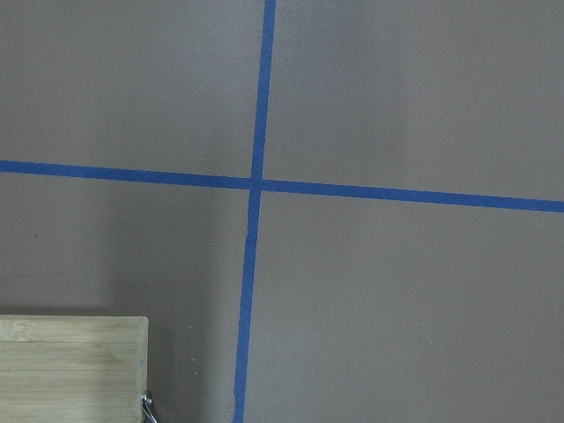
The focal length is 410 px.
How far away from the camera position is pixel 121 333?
0.341m

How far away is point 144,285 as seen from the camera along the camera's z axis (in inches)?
14.16

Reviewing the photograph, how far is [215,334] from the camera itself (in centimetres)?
36.0

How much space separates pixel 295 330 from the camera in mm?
364

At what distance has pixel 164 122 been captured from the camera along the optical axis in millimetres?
369

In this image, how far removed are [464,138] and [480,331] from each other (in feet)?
0.588

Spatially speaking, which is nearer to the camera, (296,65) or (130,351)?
(130,351)

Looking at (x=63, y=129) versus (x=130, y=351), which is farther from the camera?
(x=63, y=129)

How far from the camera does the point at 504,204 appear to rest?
38.0cm

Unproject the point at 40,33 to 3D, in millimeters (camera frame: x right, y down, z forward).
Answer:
(-220, -160, 368)

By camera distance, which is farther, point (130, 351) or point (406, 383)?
point (406, 383)

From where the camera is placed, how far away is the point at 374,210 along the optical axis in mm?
374

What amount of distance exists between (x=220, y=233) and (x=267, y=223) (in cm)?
4.3

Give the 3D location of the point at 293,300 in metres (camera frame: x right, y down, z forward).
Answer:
(0.010, 0.082, 0.366)

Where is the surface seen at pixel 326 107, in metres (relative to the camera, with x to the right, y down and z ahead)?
(0.041, -0.095, 0.377)

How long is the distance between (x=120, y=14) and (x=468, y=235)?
0.380 meters

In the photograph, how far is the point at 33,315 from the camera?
1.157ft

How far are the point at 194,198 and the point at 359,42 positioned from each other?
0.698 feet

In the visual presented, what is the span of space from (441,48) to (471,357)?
29.0 cm

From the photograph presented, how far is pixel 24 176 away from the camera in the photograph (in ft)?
1.180

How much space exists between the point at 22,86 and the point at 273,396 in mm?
357
